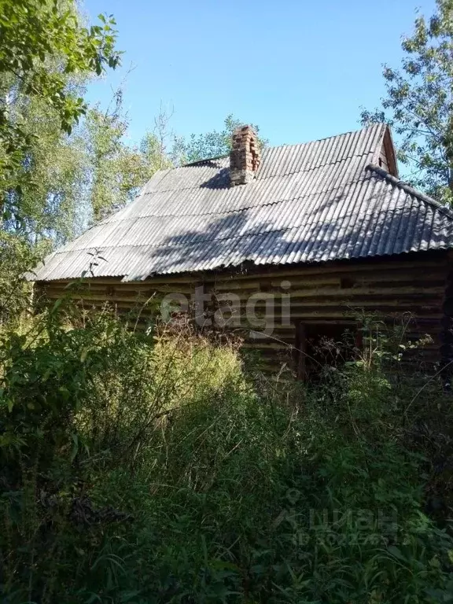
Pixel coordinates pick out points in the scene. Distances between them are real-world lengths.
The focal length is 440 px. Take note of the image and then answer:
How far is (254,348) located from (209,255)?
6.54 ft

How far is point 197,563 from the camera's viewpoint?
2.17 m

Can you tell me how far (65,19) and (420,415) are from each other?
5.76m

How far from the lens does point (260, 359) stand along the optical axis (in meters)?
4.68

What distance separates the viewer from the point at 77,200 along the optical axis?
66.2 feet

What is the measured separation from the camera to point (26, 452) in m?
2.52

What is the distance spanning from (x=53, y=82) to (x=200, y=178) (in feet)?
23.0

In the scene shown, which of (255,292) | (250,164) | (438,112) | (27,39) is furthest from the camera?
(438,112)

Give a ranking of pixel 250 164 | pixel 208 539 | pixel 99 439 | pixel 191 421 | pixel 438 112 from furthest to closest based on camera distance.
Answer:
pixel 438 112
pixel 250 164
pixel 191 421
pixel 99 439
pixel 208 539

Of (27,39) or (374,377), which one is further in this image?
(27,39)

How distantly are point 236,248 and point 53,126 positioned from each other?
38.9 ft

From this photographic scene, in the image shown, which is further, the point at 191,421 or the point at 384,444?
the point at 191,421

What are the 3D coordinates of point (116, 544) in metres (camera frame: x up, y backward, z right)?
(-1.30, -2.35, -0.59)

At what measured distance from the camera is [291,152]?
11219mm

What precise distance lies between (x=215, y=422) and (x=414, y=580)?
5.88 ft

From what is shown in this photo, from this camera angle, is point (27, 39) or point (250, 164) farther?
point (250, 164)

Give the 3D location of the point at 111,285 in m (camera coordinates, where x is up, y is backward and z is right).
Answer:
(0.39, -10.66, -2.80)

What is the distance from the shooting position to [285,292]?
788cm

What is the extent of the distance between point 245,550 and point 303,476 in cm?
93

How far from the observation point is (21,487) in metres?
2.36

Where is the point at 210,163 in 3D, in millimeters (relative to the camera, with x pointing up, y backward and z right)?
(4174, -13289, -488)

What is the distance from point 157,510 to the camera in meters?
2.77

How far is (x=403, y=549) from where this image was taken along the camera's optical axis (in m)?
2.48
